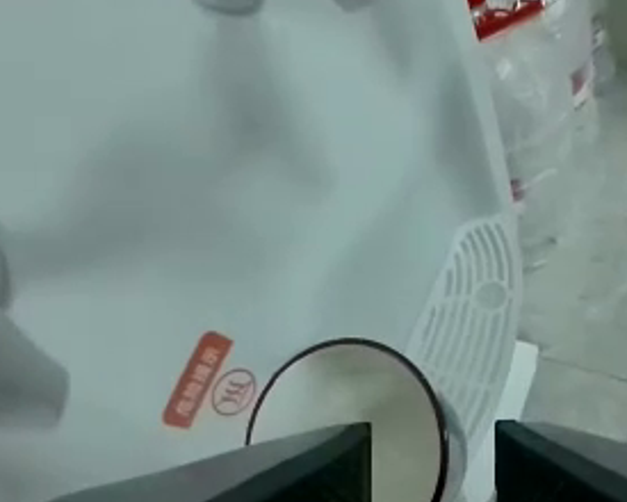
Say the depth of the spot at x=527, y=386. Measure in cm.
Roughly 48.4cm from the viewpoint.

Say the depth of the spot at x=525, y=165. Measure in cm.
Roughly 47.1cm from the viewpoint.

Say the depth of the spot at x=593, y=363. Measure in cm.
Roughly 45.5cm from the viewpoint.

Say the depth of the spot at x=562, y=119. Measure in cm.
Roughly 43.7cm from the viewpoint.

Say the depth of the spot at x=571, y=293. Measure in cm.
Roughly 54.9cm from the viewpoint.

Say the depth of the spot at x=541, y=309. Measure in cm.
Roughly 57.1cm from the viewpoint.

